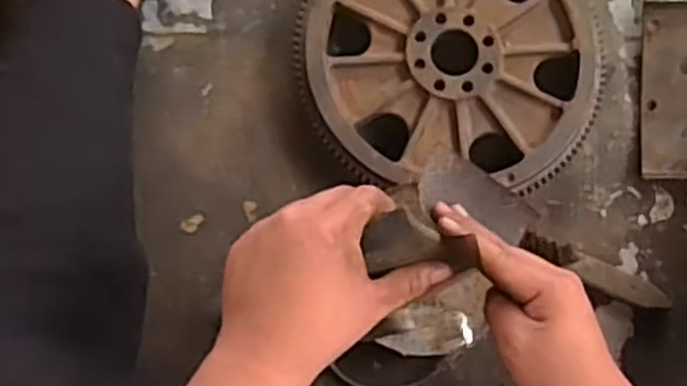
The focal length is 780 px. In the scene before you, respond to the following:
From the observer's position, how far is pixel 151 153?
2.828 ft

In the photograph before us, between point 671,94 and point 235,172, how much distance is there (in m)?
0.47

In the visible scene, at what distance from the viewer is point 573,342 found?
1.549 ft

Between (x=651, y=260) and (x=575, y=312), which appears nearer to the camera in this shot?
(x=575, y=312)

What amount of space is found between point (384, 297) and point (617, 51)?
50.7 cm

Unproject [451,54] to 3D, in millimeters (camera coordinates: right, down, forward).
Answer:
(115, -140, 822)

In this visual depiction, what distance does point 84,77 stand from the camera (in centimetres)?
70.5

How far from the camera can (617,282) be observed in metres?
0.80

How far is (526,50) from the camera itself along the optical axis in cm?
82.4

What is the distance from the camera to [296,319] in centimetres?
46.4

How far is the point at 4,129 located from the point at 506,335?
411 millimetres

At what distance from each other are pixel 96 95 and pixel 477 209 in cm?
34.4

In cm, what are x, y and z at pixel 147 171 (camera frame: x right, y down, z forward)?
(-19.5, -1.8, 86.0)

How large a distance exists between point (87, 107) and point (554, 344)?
43.8cm

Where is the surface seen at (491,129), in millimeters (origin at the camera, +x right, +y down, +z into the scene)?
(154, -64, 805)

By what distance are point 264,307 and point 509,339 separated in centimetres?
15.4

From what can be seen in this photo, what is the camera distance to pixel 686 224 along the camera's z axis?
81.1cm

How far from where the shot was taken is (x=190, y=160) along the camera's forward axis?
2.825ft

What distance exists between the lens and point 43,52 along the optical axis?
683mm
